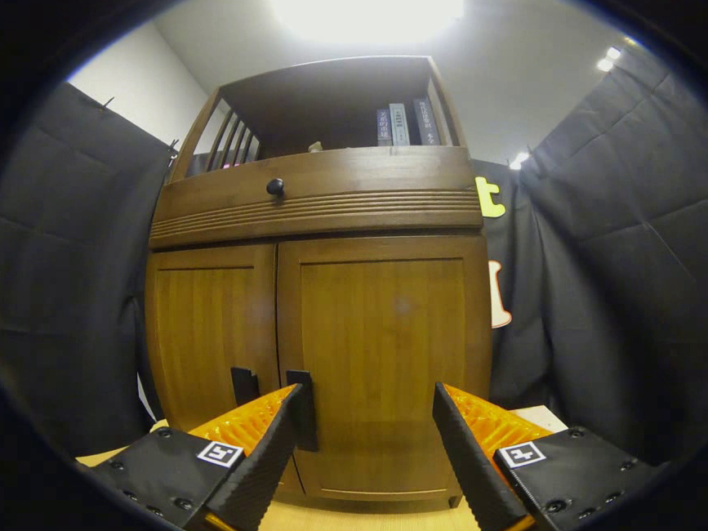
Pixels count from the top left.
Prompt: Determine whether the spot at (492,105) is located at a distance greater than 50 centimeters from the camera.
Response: Yes.

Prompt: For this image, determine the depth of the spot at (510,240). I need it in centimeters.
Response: 105.5 centimeters from the camera.

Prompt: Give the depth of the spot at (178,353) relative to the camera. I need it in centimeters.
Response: 33.8 centimeters, roughly.

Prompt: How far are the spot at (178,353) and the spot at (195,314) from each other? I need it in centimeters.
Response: The distance is about 8.8 centimeters.

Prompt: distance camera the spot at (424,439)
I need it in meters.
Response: About 0.275 meters from the camera.

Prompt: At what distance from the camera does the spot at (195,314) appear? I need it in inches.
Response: It's about 13.6 inches away.

